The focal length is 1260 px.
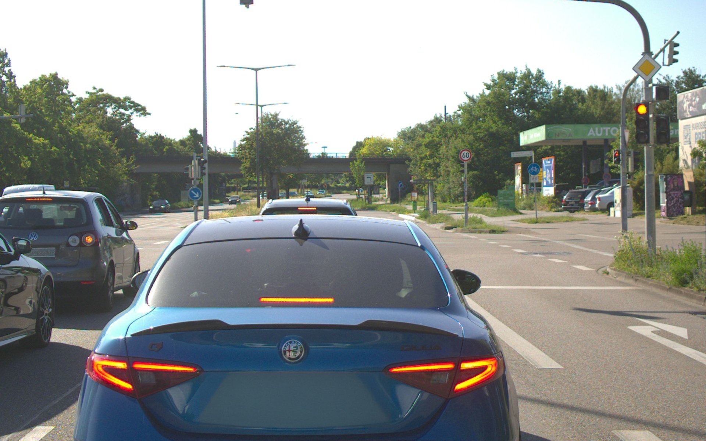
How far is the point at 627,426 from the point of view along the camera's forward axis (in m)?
8.51

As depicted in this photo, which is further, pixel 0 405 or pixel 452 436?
pixel 0 405

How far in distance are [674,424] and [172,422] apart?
5003 millimetres

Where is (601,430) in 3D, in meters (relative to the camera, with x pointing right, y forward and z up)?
(1.67, 8.38, -1.42)

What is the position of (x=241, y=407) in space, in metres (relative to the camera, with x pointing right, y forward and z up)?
(-0.40, 4.64, -0.70)

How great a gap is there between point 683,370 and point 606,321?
446cm

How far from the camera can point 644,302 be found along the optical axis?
18627mm

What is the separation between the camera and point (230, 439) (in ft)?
15.1

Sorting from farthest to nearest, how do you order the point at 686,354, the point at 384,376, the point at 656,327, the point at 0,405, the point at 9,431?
1. the point at 656,327
2. the point at 686,354
3. the point at 0,405
4. the point at 9,431
5. the point at 384,376

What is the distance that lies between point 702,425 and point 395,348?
15.4 feet

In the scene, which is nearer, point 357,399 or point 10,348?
point 357,399

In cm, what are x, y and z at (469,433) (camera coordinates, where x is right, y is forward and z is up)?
(44, 462, -79)

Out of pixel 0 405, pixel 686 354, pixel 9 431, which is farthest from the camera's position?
pixel 686 354

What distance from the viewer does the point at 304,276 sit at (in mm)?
4811

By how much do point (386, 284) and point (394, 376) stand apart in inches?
26.2

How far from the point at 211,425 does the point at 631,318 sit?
1240cm

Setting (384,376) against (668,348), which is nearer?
(384,376)

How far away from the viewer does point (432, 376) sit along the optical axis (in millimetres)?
4546

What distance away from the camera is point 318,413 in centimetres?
465

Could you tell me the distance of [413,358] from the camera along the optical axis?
15.1 ft

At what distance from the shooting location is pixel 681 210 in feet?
182

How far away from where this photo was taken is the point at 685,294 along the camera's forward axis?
64.2 feet

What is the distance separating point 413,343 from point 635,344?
926 centimetres
